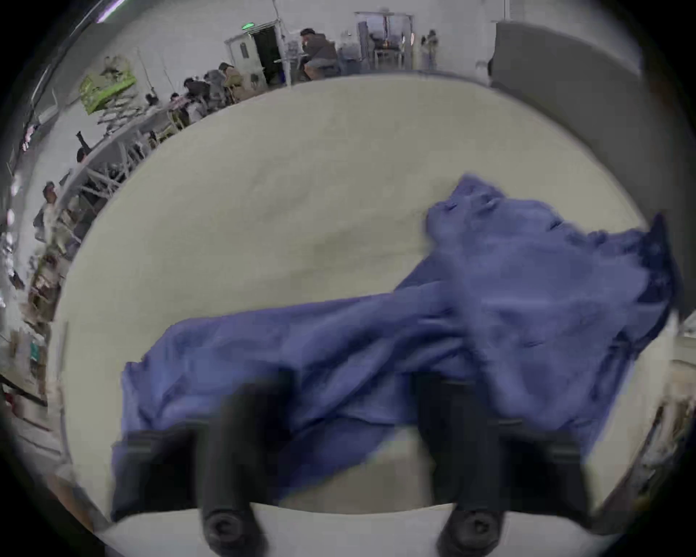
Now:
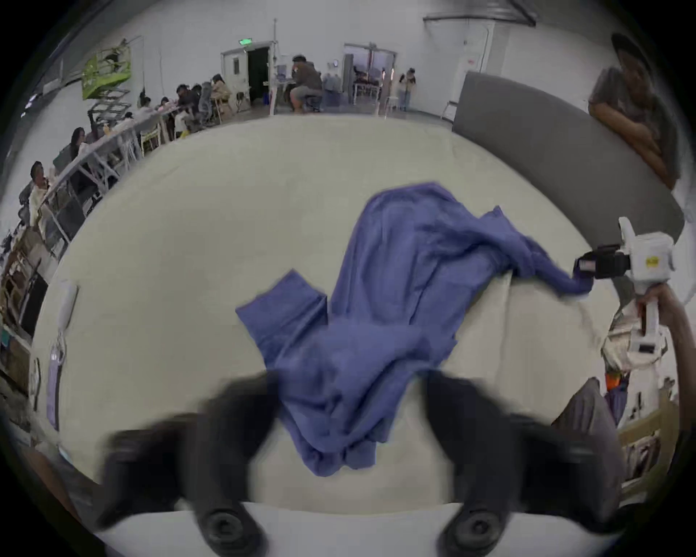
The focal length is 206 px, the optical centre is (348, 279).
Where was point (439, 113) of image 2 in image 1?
[469, 72]
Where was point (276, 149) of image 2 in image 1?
[265, 120]
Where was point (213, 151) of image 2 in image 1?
[198, 138]
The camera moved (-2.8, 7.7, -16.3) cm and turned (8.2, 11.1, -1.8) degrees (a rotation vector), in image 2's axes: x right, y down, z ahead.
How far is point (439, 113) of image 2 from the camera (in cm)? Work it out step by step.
Match in image 1: (469, 72)
Lens distortion: too large to triangulate
Depth ≈ 557.0 cm
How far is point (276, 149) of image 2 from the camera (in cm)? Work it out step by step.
Match in image 1: (265, 120)
Lens distortion: too large to triangulate
Depth ≈ 51.5 cm
